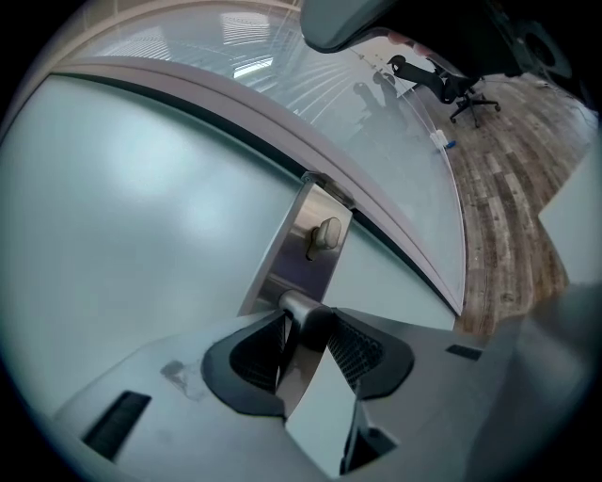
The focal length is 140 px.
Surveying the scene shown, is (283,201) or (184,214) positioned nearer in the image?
(184,214)

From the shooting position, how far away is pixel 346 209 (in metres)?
0.14

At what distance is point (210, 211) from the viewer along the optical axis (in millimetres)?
150

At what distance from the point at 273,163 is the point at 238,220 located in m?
0.09

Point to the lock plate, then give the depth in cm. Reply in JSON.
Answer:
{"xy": [296, 253], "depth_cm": 12.1}

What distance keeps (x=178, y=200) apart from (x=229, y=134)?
110 mm

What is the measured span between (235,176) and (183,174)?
0.218 feet

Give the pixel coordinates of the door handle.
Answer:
(303,313)

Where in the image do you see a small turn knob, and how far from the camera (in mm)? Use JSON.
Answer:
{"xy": [325, 232], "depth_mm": 121}

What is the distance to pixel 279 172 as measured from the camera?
187 mm

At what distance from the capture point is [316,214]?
12.8cm

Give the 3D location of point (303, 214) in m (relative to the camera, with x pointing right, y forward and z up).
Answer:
(0.000, 0.125, 0.023)

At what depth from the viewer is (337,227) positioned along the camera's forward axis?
125 millimetres

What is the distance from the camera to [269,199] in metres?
0.18

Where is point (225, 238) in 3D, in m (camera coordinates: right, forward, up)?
(-0.091, 0.155, 0.001)

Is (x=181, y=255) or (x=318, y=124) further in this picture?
(x=318, y=124)

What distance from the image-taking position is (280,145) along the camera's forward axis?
0.16 meters

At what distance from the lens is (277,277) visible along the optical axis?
4.59 inches

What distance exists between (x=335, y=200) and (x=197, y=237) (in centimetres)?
15.7
